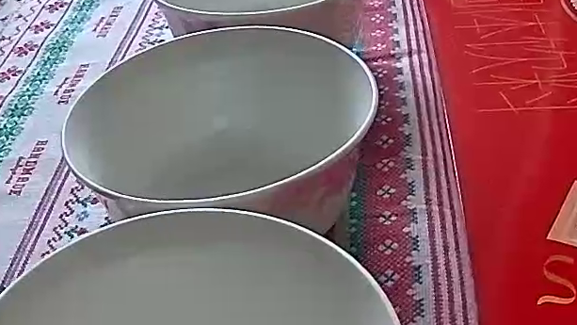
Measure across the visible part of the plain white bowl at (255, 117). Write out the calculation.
Actual size ≈ 10.6 cm
Edge pixels: (68, 115), (364, 134)
Apparent size = √((364 - 68)² + (134 - 115)²) = 297 px
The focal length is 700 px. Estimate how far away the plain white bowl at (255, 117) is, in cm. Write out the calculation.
Depth = focal length × actual size / apparent size = 700 × 10.6 / 297 = 25.0 cm
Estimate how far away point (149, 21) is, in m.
0.41
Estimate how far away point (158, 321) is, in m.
0.18
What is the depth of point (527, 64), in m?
0.34
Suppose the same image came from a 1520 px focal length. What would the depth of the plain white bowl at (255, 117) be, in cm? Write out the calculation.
Depth = focal length × actual size / apparent size = 1520 × 10.6 / 297 = 54.2 cm
